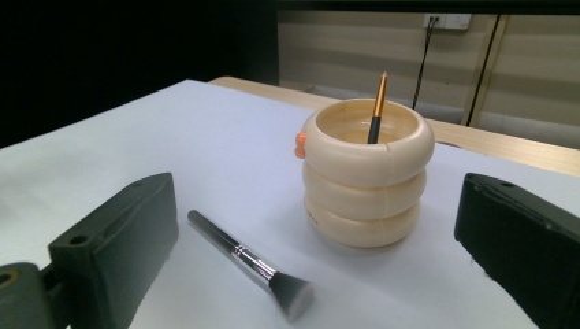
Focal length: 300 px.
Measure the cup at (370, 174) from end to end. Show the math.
Physical size: about 12.5 cm
Endpoints: (332, 104), (404, 235)
Size in the image = sqrt((404 - 332)^2 + (235 - 104)^2) = 149 px
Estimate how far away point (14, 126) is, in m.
0.727
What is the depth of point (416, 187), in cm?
22.2
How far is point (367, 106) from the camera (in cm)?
26.5
